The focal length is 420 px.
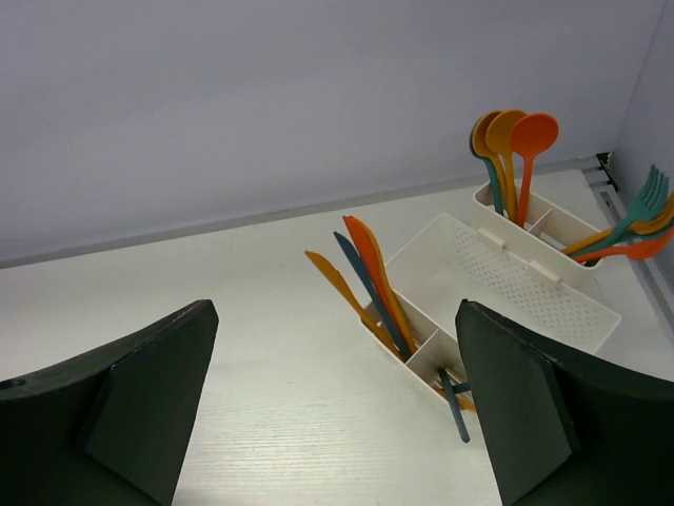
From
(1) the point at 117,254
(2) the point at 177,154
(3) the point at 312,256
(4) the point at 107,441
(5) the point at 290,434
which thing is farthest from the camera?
(1) the point at 117,254

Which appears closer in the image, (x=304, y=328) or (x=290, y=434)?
(x=290, y=434)

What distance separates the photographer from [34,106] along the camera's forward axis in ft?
1.813

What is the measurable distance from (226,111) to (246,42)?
100 millimetres

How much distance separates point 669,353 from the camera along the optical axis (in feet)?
1.351

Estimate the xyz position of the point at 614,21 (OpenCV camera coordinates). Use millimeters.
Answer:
(314, -256, 458)

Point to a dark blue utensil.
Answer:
[456, 406]

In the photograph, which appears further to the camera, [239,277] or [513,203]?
[239,277]

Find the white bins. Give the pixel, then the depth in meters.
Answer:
[495, 285], 0.475 meters

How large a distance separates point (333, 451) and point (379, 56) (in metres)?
0.452

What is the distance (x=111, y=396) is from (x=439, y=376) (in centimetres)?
36.9

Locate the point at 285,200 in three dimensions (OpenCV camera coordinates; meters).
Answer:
(-0.078, -0.083, 0.685)

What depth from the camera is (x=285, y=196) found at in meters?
0.676

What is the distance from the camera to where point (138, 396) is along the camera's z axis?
0.308 ft

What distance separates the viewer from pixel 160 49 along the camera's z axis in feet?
1.608

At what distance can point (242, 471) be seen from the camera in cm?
44.9

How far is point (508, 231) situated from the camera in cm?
39.2

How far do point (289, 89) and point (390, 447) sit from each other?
437 mm

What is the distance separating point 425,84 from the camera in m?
0.522
